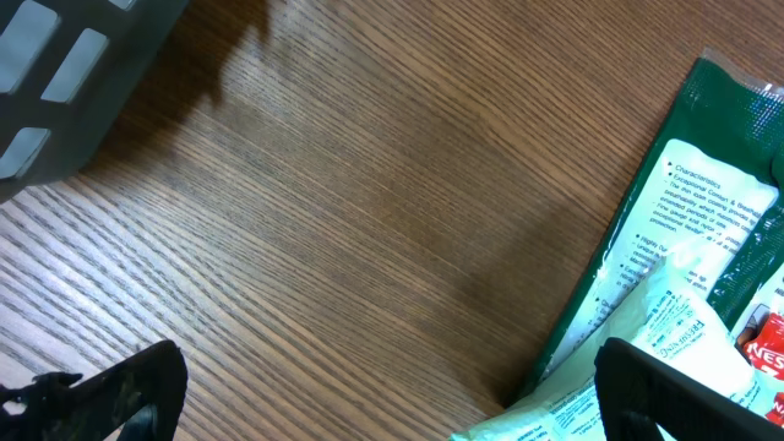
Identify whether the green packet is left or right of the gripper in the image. right
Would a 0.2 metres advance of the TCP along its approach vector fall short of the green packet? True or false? false
